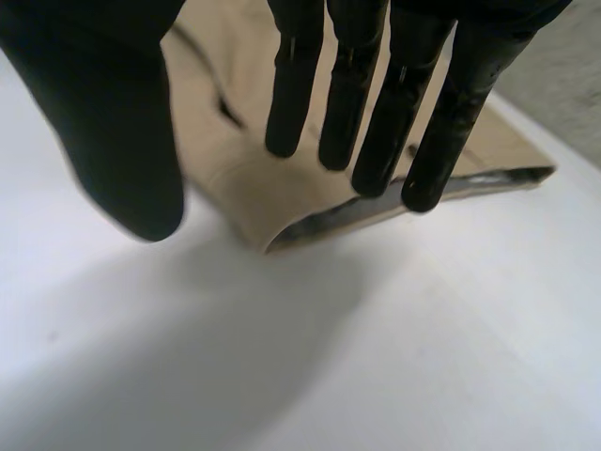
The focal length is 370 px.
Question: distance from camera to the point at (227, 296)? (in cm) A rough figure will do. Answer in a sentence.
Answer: The point at (227, 296) lies at roughly 16 cm from the camera.

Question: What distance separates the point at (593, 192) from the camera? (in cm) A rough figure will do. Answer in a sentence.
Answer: The distance from the camera to the point at (593, 192) is 46 cm.

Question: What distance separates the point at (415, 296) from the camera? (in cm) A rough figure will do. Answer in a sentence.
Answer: The distance between the lens and the point at (415, 296) is 20 cm.

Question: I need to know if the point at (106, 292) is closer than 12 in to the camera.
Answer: yes

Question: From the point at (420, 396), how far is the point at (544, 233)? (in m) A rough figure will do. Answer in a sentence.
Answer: A straight line from the point at (420, 396) to the point at (544, 233) would be 0.23 m long.

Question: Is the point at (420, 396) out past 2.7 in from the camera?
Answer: yes

